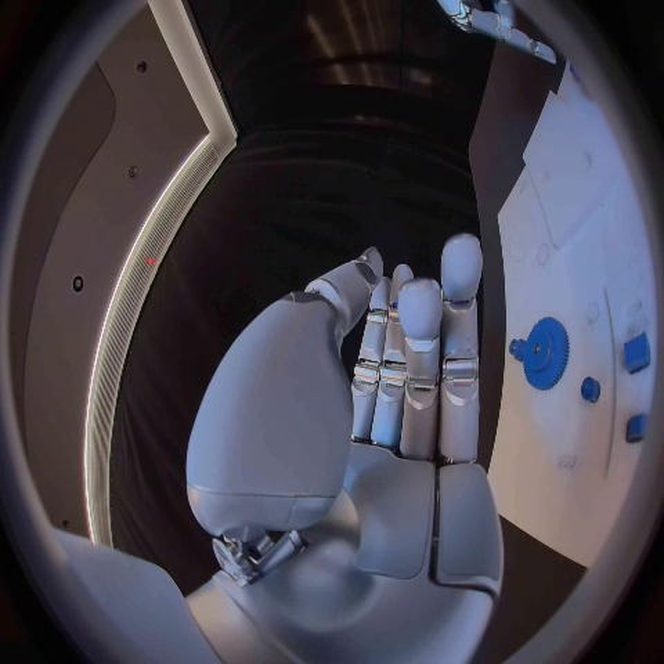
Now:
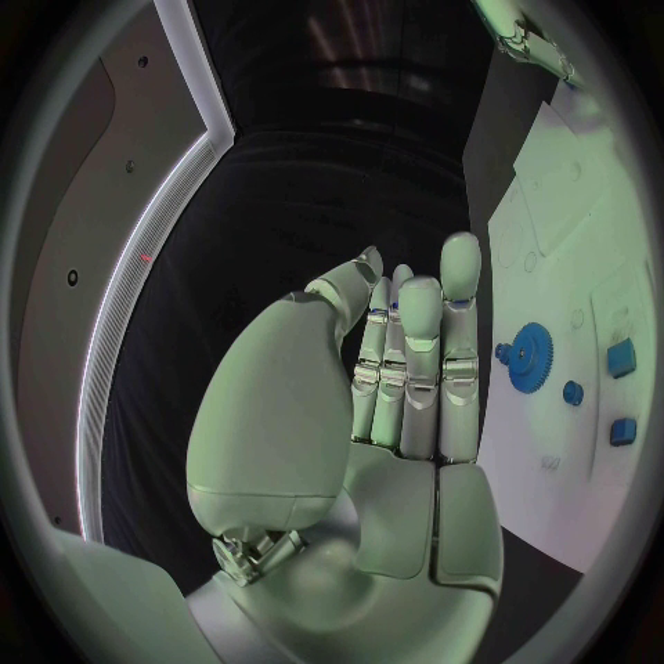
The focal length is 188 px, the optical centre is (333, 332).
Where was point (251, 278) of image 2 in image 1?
[256, 278]
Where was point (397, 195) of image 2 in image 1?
[402, 190]
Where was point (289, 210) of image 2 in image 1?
[293, 209]
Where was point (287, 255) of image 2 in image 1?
[292, 253]
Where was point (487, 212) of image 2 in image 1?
[496, 204]
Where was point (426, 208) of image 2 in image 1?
[432, 202]
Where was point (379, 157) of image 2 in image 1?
[383, 152]
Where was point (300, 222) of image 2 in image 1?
[305, 219]
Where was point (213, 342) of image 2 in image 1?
[219, 343]
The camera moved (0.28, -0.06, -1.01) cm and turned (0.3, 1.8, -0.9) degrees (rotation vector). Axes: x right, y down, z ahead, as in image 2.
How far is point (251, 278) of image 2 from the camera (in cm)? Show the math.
Same point in image 1: (256, 278)
Lens distortion: too large to triangulate
Depth by eye ≈ 71.3 cm
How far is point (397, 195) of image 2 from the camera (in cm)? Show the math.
Same point in image 1: (402, 190)
Lens distortion: too large to triangulate
Depth by eye ≈ 70.6 cm
